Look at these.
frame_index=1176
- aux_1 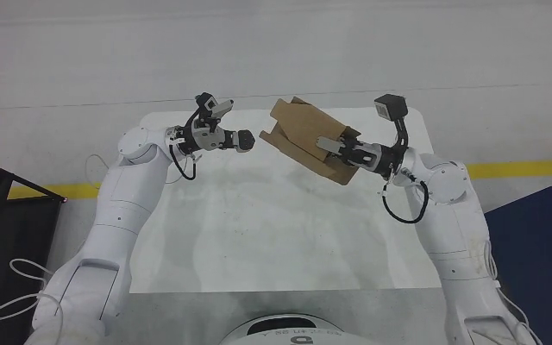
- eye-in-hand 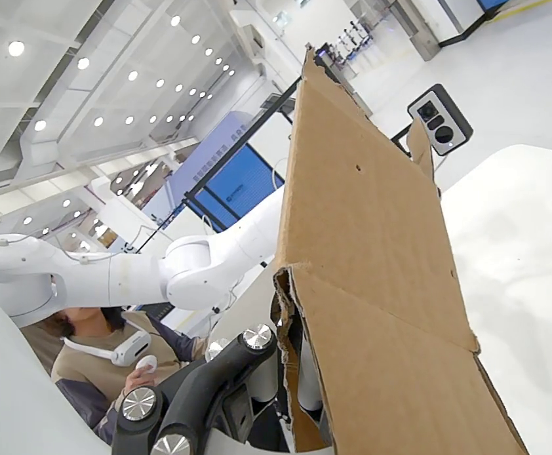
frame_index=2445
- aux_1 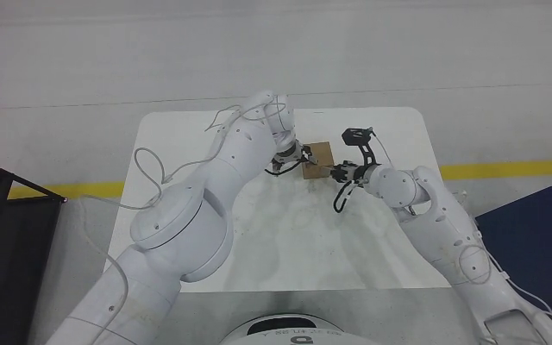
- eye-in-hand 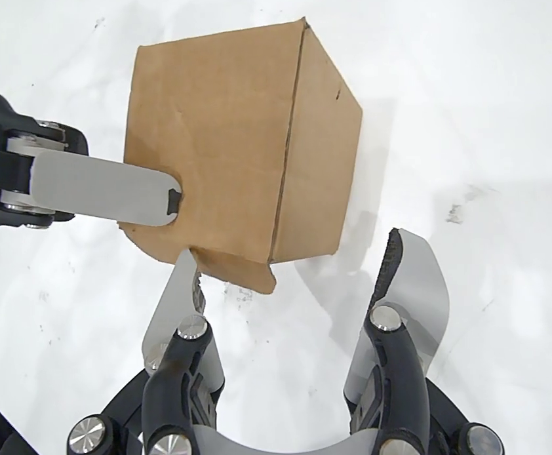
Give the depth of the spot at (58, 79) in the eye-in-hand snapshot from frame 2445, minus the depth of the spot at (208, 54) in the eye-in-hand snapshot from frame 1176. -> -17.3 ft.
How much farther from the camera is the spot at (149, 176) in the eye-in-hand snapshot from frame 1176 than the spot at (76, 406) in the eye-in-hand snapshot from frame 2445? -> 16.7 ft.
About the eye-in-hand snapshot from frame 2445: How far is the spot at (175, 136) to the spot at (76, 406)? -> 1.0 ft.
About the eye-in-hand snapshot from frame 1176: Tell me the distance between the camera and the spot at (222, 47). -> 18.4 ft.
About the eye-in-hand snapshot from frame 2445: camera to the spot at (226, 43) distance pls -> 0.4 ft.
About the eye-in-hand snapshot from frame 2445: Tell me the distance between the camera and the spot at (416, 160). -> 0.5 ft.
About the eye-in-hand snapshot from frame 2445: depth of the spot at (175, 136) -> 0.4 ft.
